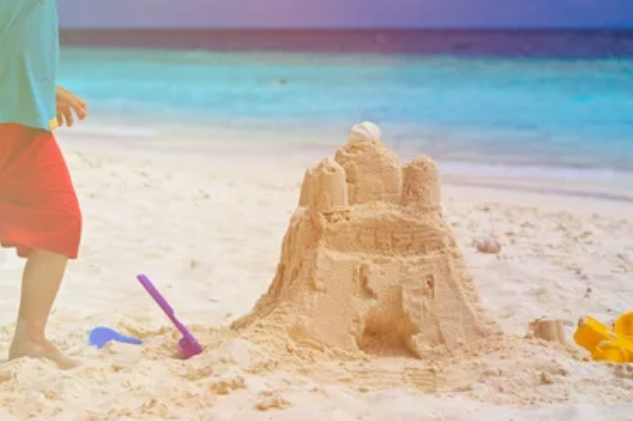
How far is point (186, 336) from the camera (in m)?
3.498
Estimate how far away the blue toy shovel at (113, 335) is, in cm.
387.7
